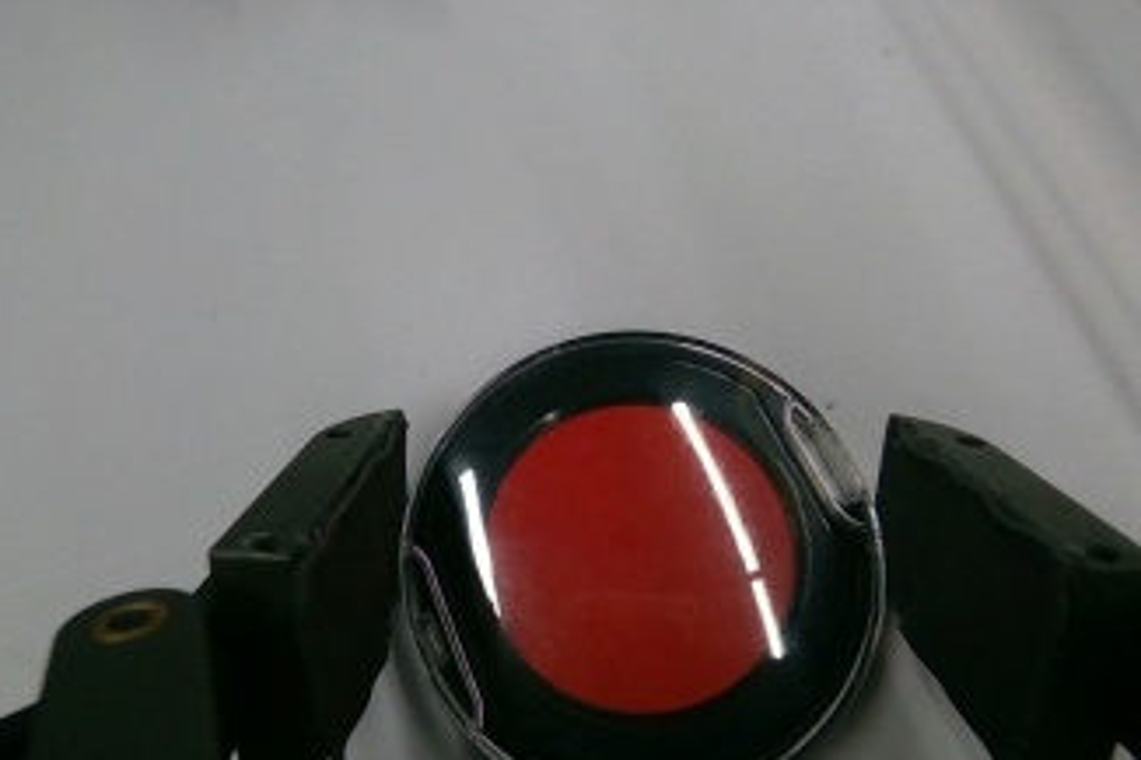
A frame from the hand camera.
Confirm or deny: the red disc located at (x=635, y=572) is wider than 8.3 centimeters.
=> no
